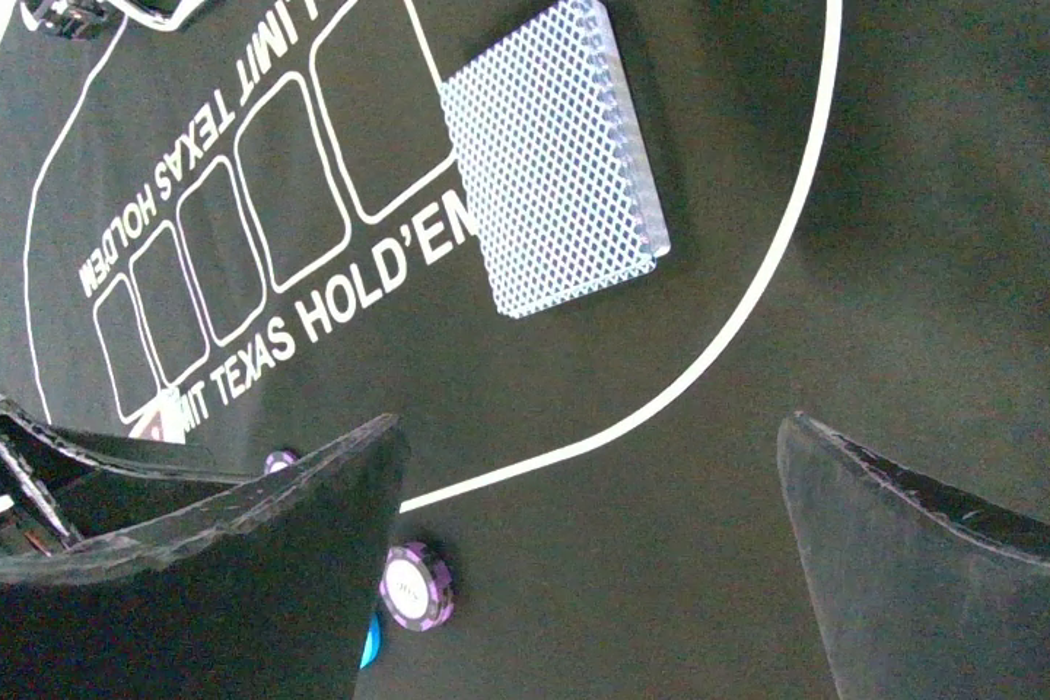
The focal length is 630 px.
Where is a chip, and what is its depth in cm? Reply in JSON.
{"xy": [417, 594], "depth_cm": 28.1}
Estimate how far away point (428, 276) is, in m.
0.27
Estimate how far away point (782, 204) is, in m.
0.18
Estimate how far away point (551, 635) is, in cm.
25.4
